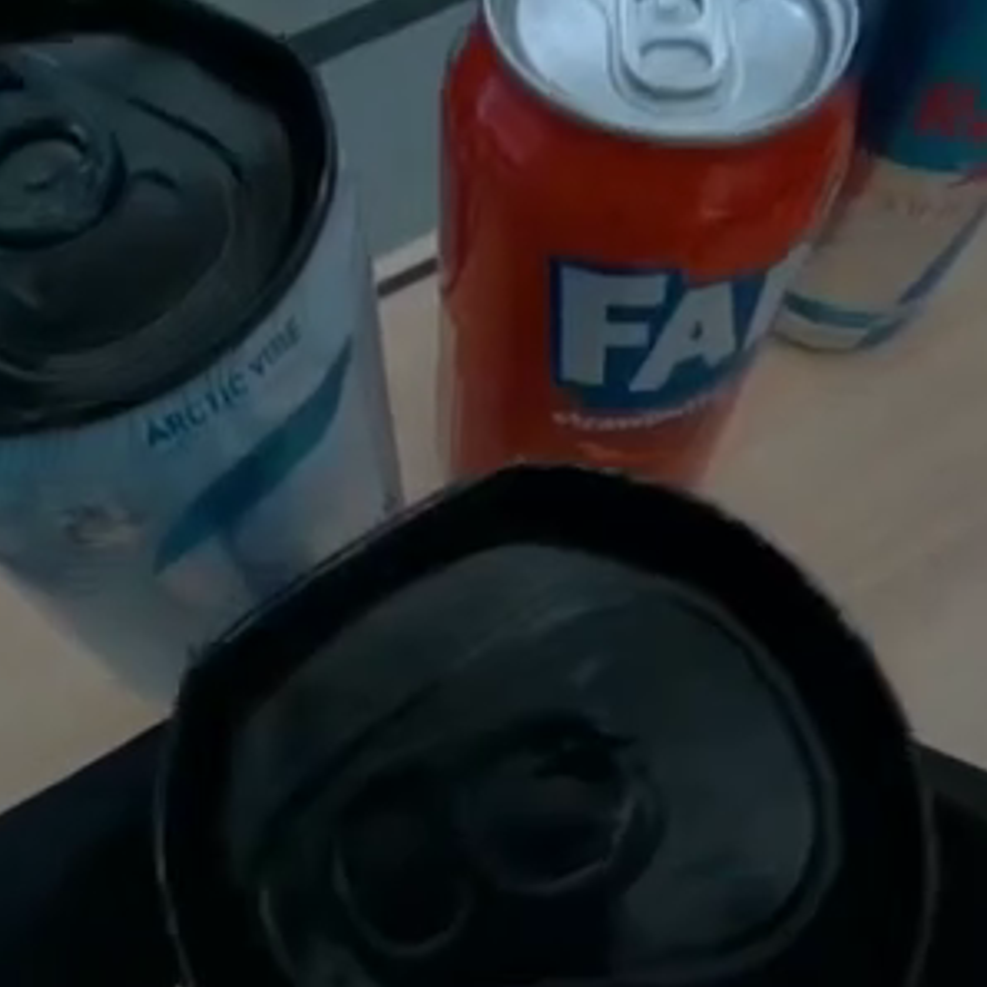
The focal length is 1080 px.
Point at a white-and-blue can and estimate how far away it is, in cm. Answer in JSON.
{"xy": [985, 51], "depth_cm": 19.0}
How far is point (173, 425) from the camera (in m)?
0.093
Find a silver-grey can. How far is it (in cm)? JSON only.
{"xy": [57, 253], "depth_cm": 9.6}
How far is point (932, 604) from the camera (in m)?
0.250
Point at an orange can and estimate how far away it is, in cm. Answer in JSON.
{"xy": [647, 104], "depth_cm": 14.8}
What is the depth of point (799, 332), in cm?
27.1
